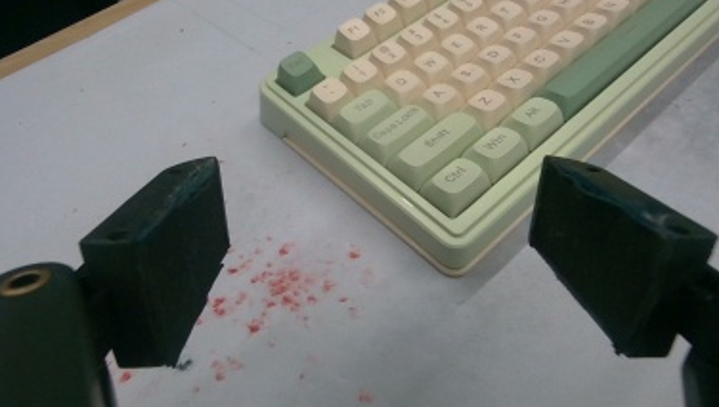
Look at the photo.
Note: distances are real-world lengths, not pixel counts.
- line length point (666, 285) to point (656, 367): 8.6 cm
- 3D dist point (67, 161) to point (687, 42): 34.3 cm
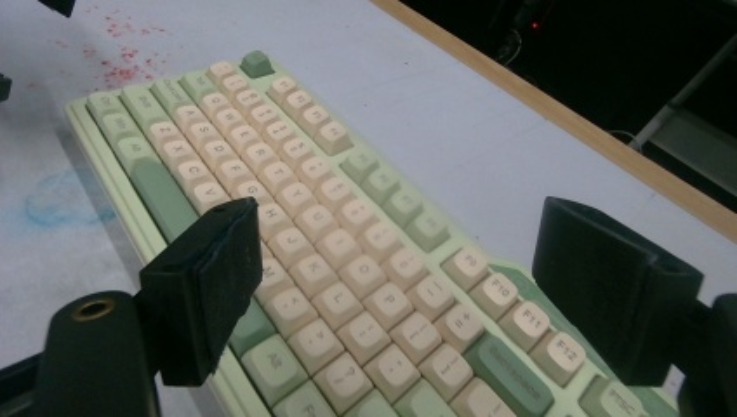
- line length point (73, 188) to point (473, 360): 23.2 cm
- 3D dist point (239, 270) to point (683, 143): 170.1 cm
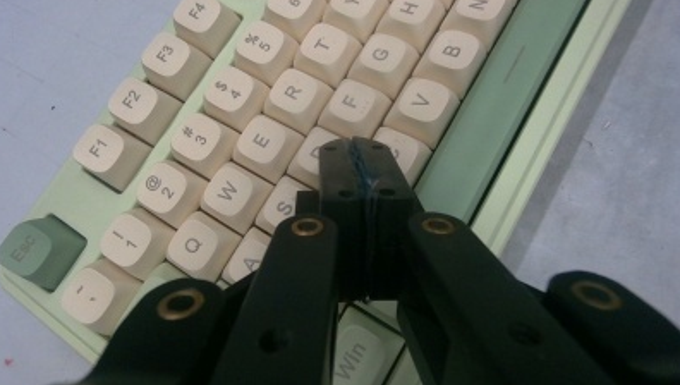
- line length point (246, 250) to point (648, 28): 15.9 cm
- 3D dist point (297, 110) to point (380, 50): 3.2 cm
